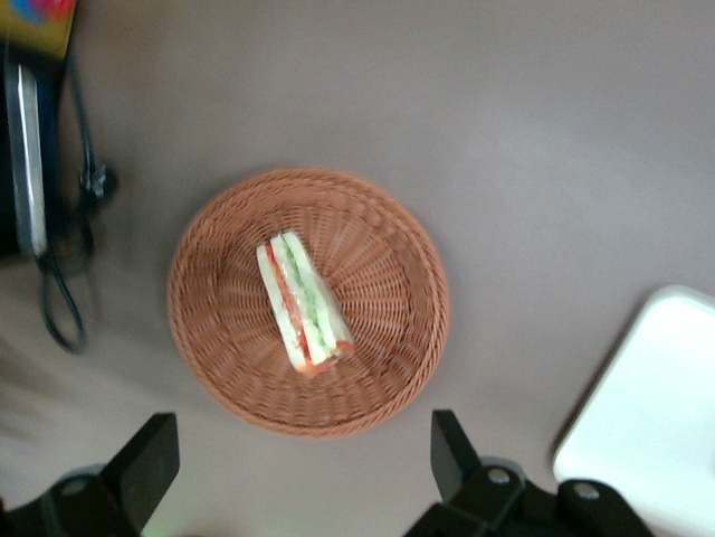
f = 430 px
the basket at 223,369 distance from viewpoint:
50 cm
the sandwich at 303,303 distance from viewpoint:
41 cm
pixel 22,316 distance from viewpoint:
52 cm
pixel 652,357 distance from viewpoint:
49 cm
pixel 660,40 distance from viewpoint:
42 cm
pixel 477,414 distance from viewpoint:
52 cm
